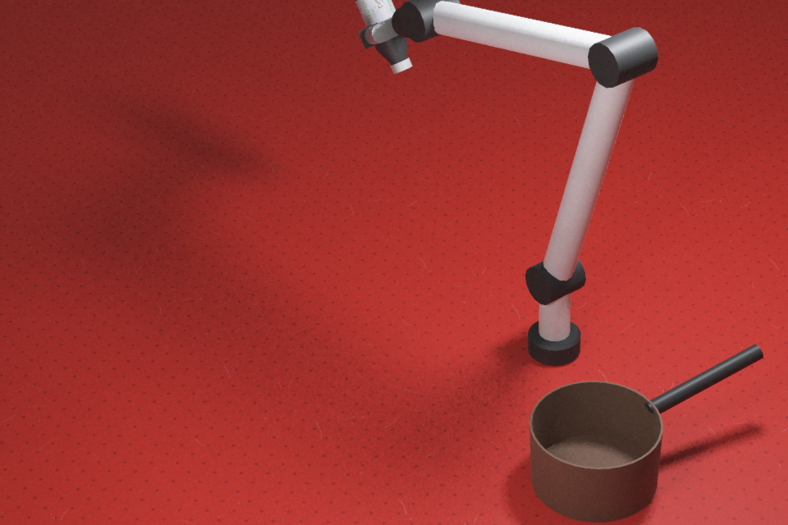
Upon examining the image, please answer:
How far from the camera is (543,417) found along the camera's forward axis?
7.467 ft

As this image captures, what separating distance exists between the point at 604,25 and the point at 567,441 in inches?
46.24

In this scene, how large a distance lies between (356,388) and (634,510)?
1.467 ft

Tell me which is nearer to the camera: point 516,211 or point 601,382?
point 601,382

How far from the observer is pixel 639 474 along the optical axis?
2.173m

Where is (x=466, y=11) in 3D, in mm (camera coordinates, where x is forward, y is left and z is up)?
(2245, -94, 326)

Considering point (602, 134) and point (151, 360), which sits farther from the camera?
point (151, 360)

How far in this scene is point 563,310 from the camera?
2.419 m

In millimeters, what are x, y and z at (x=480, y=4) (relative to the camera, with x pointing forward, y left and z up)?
(3346, -167, 499)

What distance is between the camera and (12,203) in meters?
2.848

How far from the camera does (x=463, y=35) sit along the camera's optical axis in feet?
7.384

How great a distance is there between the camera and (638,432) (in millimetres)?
2291

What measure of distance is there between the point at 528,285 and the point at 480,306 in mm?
174

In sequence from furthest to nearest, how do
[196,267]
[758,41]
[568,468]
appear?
[758,41], [196,267], [568,468]

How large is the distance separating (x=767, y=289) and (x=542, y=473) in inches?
22.53

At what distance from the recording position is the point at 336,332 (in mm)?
2539

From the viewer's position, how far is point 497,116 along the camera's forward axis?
9.873ft

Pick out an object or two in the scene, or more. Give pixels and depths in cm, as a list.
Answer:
- pot (607, 440): 232.3 cm
